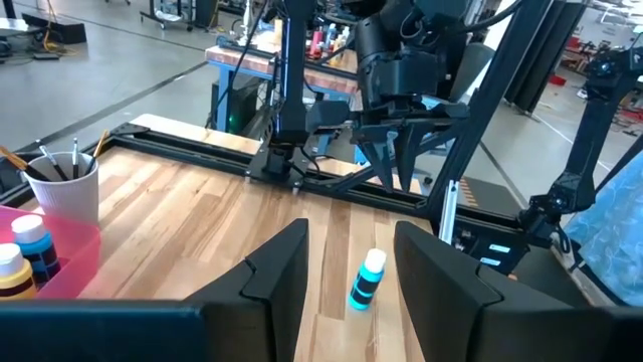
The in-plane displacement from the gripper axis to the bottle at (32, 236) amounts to 0.345 meters left and 0.128 meters down.
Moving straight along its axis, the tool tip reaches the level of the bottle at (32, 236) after 0.229 meters.
